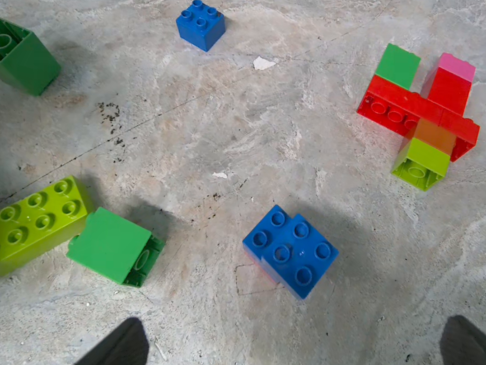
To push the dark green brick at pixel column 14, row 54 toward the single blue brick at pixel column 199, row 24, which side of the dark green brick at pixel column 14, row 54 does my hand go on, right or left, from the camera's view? left
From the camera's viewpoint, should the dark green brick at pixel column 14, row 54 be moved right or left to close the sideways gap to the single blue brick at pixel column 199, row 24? right
